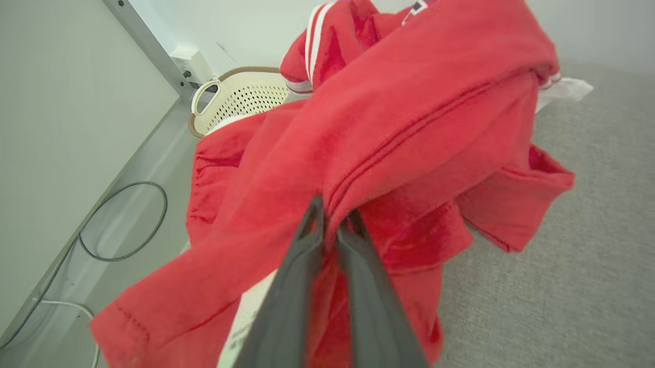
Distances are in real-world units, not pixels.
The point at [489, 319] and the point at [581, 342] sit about 3.9 centimetres from each other.
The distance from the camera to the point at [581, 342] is 10.3 centimetres.
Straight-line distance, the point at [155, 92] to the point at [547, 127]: 68.6 centimetres.
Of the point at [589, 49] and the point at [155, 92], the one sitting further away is the point at [155, 92].
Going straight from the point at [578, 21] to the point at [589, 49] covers 4.2 centimetres.
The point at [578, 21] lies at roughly 27.7 centimetres from the camera.
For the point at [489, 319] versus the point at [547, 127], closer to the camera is the point at [489, 319].
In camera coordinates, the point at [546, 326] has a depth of 10.9 centimetres.
